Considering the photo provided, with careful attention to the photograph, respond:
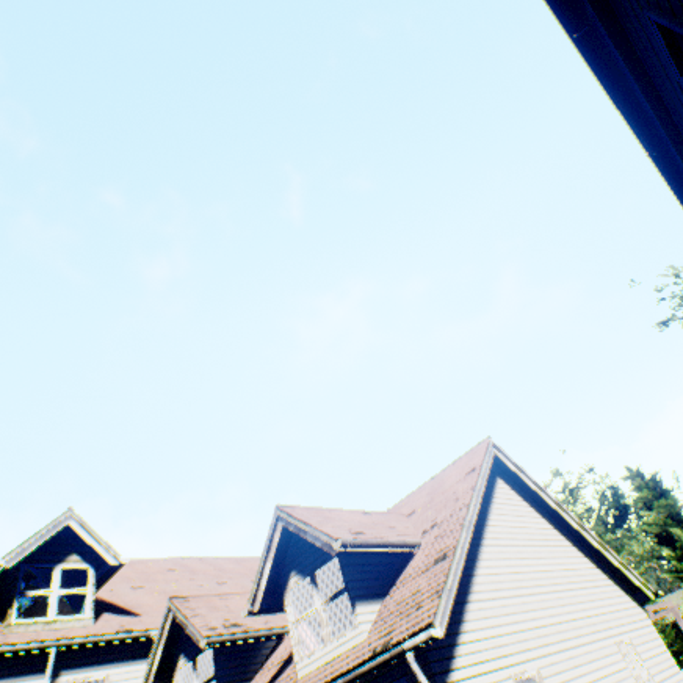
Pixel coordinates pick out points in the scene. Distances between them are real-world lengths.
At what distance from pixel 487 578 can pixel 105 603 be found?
12537 millimetres

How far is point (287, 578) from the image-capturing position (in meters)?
11.7

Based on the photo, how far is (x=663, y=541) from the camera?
38.0m

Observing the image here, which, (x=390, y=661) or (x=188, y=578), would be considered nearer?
(x=390, y=661)

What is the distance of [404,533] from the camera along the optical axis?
1194cm

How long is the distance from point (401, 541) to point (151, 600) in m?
11.0

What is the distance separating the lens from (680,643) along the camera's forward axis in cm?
3545

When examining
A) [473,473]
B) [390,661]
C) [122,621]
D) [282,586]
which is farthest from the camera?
[122,621]

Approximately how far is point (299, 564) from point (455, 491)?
4142 mm

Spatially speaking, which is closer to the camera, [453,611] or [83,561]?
[453,611]

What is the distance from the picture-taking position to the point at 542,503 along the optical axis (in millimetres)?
14536

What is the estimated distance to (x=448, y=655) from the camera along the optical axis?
867cm

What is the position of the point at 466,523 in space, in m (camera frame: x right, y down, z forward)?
(2.68, 3.85, 10.65)

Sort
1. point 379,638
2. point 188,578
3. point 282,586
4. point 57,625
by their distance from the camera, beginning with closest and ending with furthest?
point 379,638 → point 282,586 → point 57,625 → point 188,578

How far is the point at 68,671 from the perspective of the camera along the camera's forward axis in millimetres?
13861

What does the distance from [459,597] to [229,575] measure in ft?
48.5

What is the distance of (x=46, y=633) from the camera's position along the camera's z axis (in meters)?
14.1

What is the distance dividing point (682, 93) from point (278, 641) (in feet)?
48.7

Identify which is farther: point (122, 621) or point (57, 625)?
point (122, 621)

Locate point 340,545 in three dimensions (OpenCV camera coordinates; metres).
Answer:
(0.03, 3.93, 9.86)

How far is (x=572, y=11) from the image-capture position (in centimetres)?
467

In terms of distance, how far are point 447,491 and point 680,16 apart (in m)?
11.4

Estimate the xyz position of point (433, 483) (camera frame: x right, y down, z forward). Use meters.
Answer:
(2.76, 4.16, 14.84)
